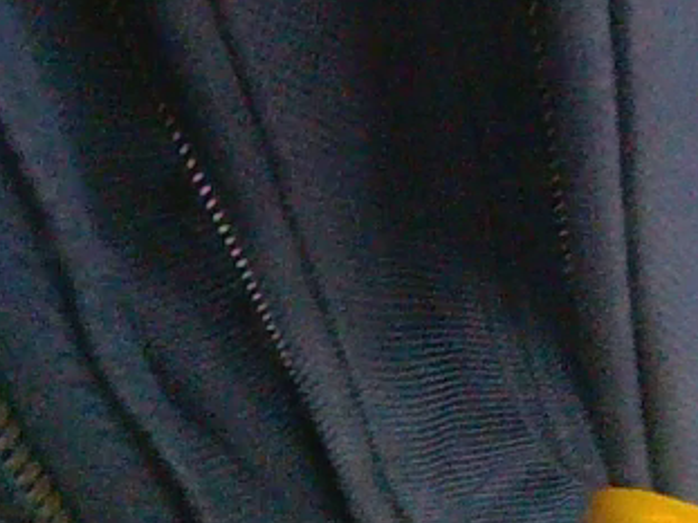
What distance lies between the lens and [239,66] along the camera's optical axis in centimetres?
8.2

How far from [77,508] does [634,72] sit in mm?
70

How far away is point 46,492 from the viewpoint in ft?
0.26

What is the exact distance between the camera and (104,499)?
0.266 feet

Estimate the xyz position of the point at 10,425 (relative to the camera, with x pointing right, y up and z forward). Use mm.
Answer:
(-30, -14, 78)

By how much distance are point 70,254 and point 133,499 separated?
2.4 cm

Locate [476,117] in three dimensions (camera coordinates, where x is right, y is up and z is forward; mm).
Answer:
(14, 16, 97)

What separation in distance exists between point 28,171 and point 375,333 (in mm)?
42

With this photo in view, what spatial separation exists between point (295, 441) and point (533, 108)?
46 millimetres

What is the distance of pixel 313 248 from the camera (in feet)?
0.31

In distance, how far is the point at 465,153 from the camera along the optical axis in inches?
3.90

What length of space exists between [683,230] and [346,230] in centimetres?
4.1

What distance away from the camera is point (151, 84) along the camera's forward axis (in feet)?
0.27

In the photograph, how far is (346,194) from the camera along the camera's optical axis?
0.09m

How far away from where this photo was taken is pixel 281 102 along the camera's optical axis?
8.6 cm

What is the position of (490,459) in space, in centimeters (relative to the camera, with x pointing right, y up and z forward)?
(1.8, -2.4, 11.1)

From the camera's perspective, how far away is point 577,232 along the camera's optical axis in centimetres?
10.0
